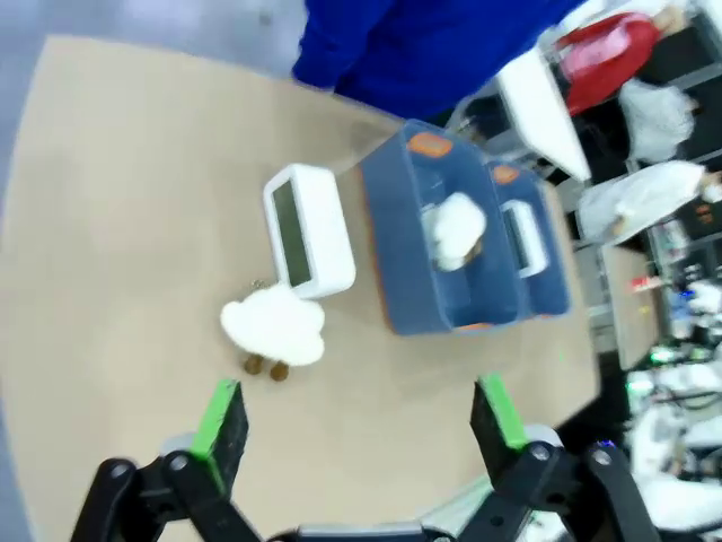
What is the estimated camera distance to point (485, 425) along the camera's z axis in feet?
0.406

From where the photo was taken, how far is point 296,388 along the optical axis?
1.367ft

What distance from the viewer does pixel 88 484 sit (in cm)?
26.2

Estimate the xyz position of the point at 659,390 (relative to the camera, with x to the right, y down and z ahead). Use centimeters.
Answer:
(145.6, 55.0, 156.6)

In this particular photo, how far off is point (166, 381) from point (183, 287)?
0.090 m

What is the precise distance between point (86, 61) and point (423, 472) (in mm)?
649

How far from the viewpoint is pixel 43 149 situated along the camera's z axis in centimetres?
29.1

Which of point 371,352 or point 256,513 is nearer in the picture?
point 256,513

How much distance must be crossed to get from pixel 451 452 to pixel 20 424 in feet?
1.741

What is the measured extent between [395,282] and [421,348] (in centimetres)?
11.2

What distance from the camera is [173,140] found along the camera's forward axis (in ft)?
1.266

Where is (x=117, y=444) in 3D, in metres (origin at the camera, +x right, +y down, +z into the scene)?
(-0.210, 0.144, 0.290)

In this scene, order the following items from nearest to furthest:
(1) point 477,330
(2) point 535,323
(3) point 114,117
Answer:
(3) point 114,117, (1) point 477,330, (2) point 535,323

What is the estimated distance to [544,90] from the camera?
4.659ft

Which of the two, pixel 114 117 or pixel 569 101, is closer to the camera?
pixel 114 117

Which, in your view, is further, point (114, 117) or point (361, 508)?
point (361, 508)

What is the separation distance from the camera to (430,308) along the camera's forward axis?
17.93 inches

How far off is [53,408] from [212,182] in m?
0.274

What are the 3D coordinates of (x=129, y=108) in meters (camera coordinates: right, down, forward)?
(-0.243, -0.177, 0.358)

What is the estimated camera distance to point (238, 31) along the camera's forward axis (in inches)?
56.84

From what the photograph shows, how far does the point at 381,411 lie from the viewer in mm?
482

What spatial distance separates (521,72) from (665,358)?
195.2cm

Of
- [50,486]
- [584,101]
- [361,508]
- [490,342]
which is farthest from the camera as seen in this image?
[584,101]
